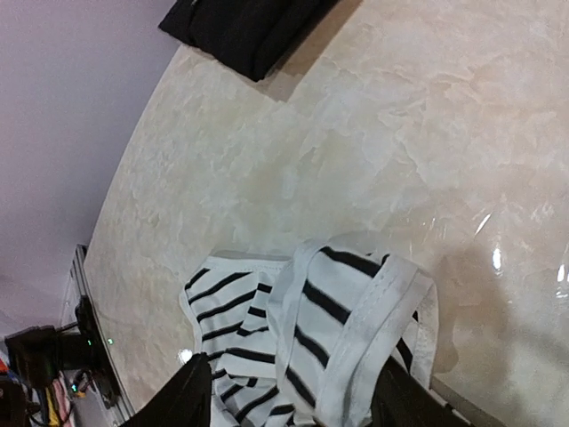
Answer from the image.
The point at (326, 78) and the point at (488, 389): which of them is farther from the lens?
the point at (326, 78)
Estimate, in the real 3D scene, the distance from the point at (488, 389) to the point at (326, 78).
~9.1 inches
Which is the closer of the two, the point at (513, 101) or the point at (239, 71)?
the point at (513, 101)
whats closer to the camera the point at (366, 168) or the point at (307, 75)
the point at (366, 168)
The point at (443, 331) — depth?
~5.5 inches
How far are the point at (443, 331) and the point at (307, 75) from each other?
~8.1 inches
